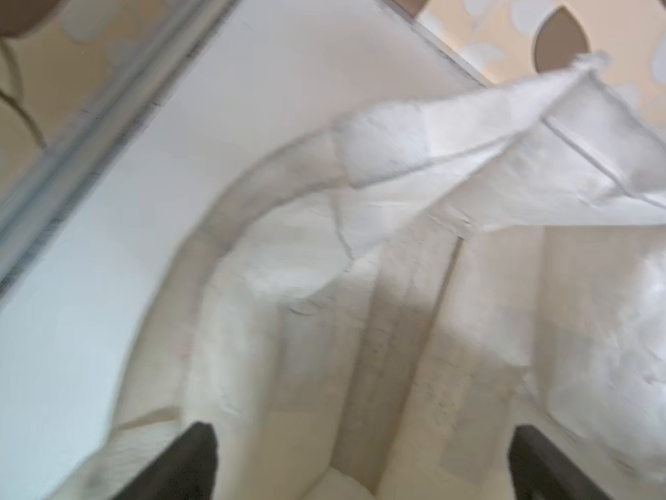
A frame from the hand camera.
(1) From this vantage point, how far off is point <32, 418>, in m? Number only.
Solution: 0.286
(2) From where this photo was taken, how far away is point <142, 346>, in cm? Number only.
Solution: 14.1
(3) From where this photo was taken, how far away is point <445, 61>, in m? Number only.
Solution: 0.488
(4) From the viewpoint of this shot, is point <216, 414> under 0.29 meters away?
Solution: yes
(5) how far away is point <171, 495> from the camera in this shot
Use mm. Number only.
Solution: 75
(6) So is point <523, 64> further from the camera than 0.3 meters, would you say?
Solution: yes
